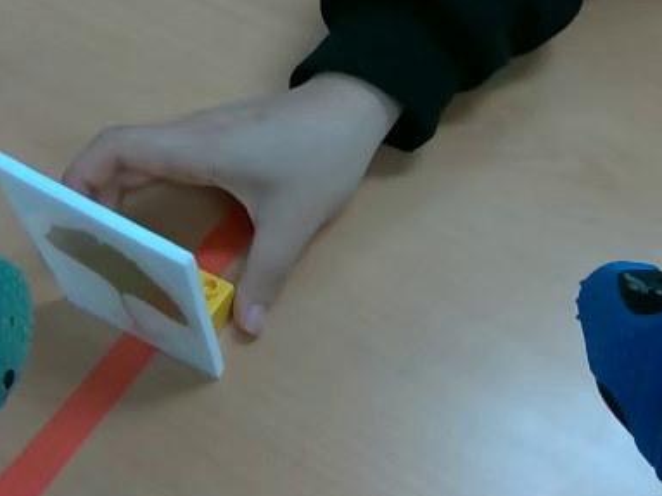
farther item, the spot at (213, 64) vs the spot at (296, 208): The spot at (213, 64).
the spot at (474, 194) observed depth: 37 cm.
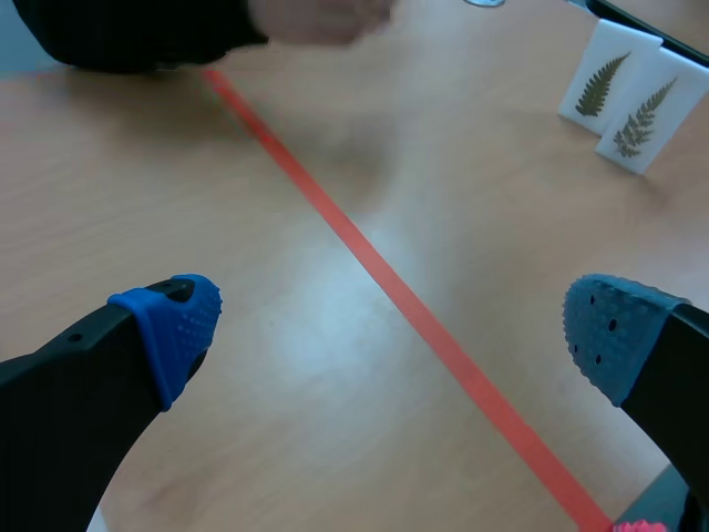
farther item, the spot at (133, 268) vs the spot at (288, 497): The spot at (133, 268).
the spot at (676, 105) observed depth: 42 cm.
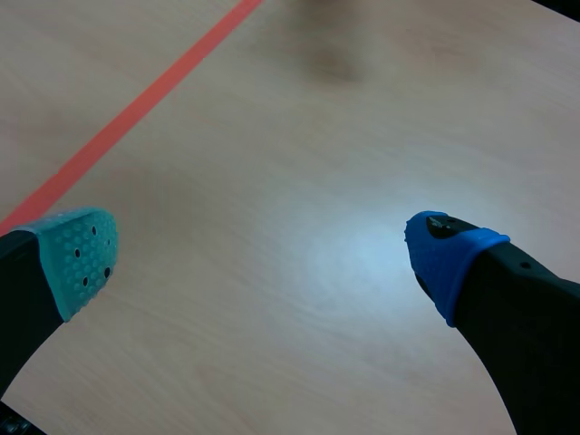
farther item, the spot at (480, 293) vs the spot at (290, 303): The spot at (290, 303).
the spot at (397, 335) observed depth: 29 cm.
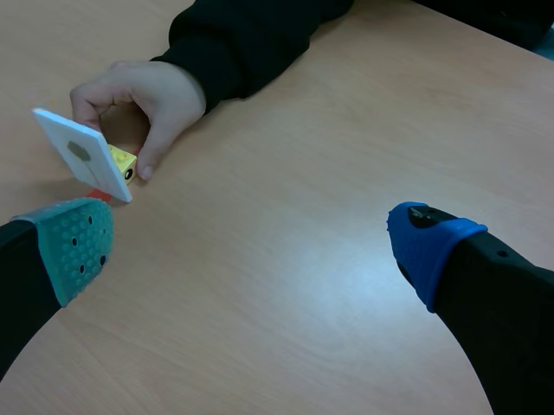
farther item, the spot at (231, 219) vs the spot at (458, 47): The spot at (458, 47).
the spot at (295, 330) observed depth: 28 cm.
